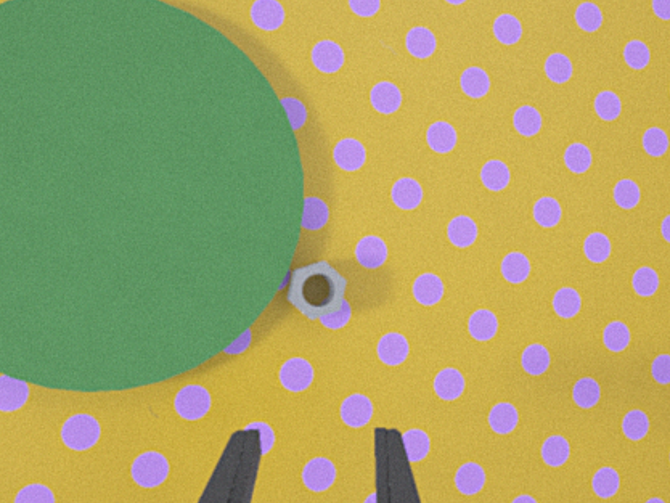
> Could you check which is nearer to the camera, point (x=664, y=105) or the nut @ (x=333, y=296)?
The nut @ (x=333, y=296).
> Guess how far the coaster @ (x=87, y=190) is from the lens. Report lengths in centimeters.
About 14.4 cm.
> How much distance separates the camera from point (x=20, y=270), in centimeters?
About 14.1 cm.
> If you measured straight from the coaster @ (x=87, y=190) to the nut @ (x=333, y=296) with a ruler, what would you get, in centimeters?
About 6.3 cm.
